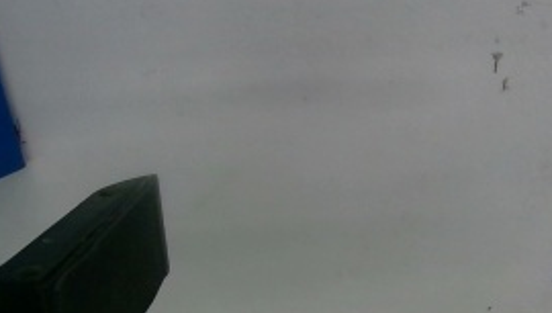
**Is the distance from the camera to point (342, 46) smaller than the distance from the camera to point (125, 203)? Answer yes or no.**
no

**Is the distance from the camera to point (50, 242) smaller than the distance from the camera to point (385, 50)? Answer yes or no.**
yes

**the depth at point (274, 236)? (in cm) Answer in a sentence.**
That's 18.7 cm.

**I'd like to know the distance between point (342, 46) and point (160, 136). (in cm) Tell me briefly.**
Approximately 7.9 cm.

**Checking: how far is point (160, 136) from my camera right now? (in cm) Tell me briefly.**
Depth: 17.9 cm.

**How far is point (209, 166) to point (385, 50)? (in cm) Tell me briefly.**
8.2 cm or so.

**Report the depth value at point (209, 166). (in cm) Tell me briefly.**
Close to 18.1 cm.

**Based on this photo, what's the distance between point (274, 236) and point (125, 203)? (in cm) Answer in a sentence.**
They're about 10.9 cm apart.

